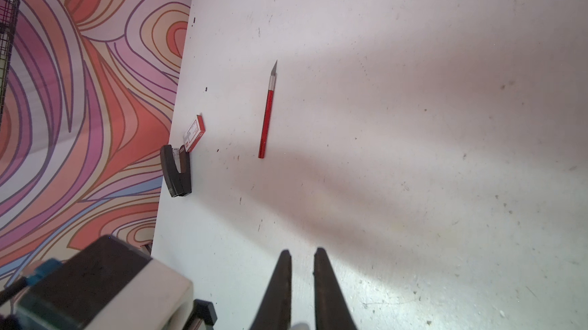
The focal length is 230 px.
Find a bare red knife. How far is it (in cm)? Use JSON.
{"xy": [272, 78], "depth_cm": 34.0}
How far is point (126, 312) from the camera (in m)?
0.081
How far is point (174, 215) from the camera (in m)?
0.499
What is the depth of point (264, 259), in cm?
31.1
